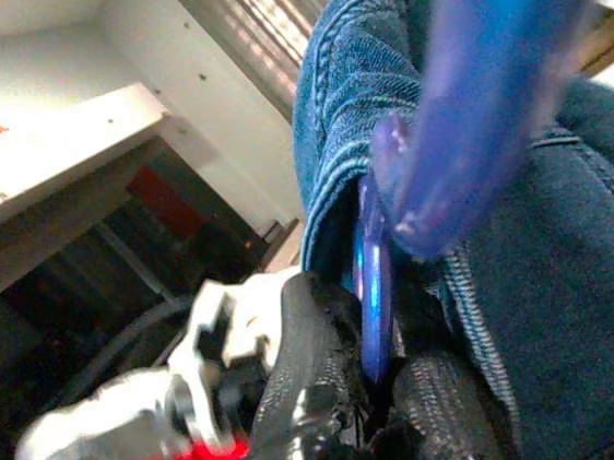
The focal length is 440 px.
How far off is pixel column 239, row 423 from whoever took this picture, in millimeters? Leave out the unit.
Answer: 299
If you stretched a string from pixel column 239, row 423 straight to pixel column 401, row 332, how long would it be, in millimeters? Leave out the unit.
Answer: 263
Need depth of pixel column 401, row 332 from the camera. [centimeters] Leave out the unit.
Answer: 6.9
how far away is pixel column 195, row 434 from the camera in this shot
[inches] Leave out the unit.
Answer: 12.5
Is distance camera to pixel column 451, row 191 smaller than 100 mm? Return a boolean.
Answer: True
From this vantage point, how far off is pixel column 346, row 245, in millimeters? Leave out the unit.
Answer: 98
